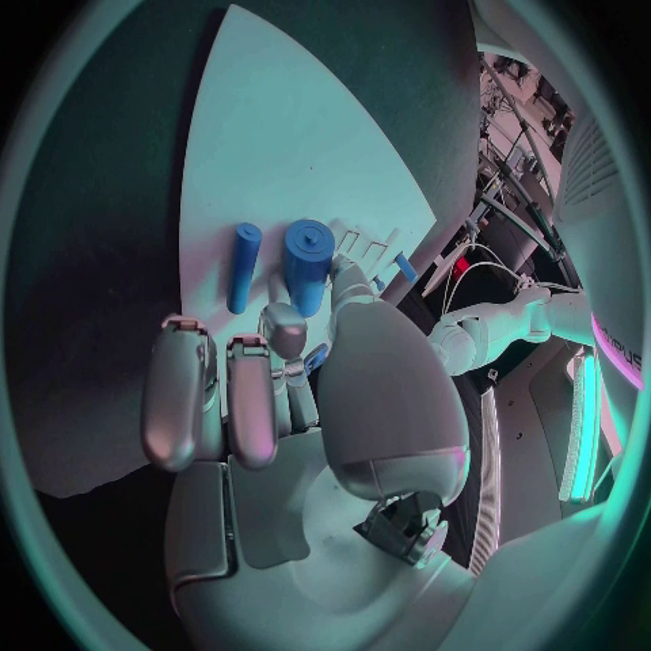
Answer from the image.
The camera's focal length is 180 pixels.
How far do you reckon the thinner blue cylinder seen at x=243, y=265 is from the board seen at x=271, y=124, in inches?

about 2.4 inches

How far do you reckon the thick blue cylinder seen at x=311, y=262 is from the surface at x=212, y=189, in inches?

about 2.6 inches

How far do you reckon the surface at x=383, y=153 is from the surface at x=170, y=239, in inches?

about 5.8 inches

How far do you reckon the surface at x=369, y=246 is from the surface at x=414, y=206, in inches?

about 4.2 inches

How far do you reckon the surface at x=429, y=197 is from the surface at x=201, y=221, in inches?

about 10.9 inches

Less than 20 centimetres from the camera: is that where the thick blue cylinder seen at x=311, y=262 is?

yes

